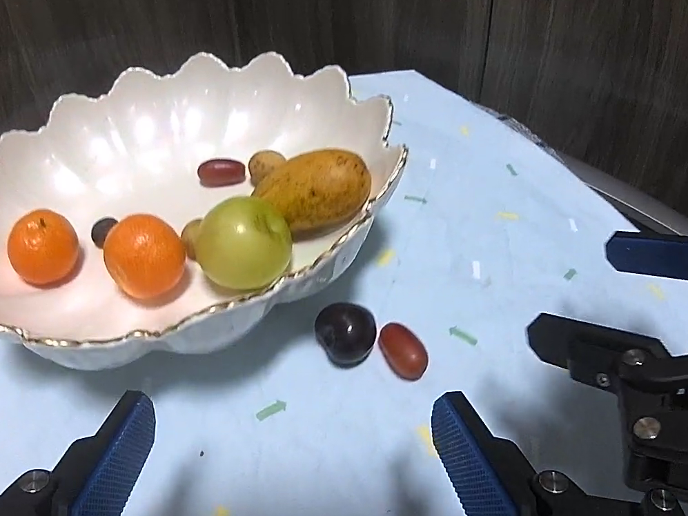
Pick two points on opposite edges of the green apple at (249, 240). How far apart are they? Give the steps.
Real span ≈ 4.7 cm
Edges: (203, 272), (284, 218)
Span in the image = √((284 - 203)² + (272 - 218)²) = 97 px
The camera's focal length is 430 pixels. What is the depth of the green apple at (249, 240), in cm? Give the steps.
Depth = focal length × real span / span in the image = 430 × 4.7 / 97 = 20.8 cm
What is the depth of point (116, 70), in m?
0.452
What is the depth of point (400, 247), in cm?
24.4
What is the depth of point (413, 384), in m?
0.185
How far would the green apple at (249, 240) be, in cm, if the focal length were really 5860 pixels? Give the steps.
Depth = focal length × real span / span in the image = 5860 × 4.7 / 97 = 283.9 cm
